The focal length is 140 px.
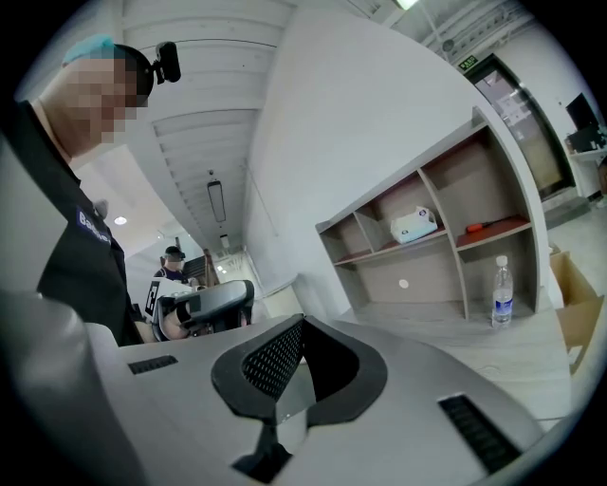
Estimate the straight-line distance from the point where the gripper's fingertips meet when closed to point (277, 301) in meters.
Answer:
1.14

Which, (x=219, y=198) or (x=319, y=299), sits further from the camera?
(x=219, y=198)

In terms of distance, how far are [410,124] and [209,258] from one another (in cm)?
485.1

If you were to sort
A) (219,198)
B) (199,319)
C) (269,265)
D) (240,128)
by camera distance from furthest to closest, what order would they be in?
(269,265) > (219,198) > (240,128) > (199,319)

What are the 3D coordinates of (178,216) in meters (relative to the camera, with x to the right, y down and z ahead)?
(-2.185, -0.443, 2.002)

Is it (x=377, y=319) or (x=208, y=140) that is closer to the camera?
(x=377, y=319)

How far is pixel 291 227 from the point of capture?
4.741ft

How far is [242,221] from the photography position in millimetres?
3606

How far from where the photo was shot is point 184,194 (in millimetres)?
1869

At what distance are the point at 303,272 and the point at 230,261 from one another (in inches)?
141.25

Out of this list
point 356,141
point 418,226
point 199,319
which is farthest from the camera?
point 356,141

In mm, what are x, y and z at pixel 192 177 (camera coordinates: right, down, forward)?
(-1655, -949, 1686)

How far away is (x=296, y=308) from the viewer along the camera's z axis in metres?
1.24

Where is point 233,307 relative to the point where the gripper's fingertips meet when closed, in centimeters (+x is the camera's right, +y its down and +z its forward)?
(-6.5, 1.3, 2.3)

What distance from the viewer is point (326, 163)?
0.80 meters

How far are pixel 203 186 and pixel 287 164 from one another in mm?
1738

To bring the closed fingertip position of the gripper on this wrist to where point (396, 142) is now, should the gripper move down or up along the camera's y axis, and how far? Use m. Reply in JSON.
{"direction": "up", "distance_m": 0.458}

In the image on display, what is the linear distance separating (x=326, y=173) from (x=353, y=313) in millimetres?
885

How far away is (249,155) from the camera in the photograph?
5.871 ft

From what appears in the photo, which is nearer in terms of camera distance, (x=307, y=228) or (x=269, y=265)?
(x=307, y=228)

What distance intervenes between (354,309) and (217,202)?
2318 mm

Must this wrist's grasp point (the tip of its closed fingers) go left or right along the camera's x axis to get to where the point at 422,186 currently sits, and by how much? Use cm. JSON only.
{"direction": "right", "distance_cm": 45.8}

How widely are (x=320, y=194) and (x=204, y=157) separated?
1.74 metres

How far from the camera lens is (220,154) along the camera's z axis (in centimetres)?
160.3

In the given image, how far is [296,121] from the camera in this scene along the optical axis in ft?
2.83

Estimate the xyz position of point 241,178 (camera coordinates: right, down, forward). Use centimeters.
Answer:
(-110.2, -110.9, 226.7)

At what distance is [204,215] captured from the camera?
268.4cm
